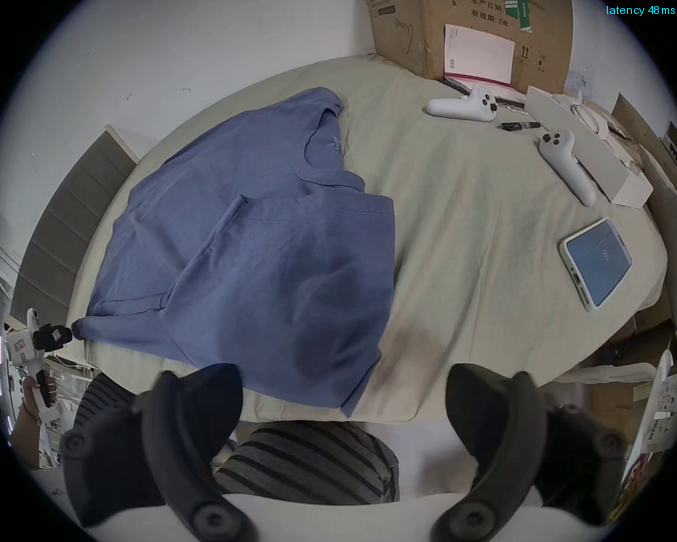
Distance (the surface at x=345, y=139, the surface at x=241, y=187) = 146 mm
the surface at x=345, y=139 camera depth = 238 mm
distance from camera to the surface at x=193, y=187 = 275 mm
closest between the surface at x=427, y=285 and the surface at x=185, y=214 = the surface at x=427, y=285
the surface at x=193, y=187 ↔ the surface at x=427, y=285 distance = 361 mm
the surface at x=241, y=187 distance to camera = 235 mm
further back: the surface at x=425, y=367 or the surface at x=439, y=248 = the surface at x=439, y=248
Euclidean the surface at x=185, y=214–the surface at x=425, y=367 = 338 mm
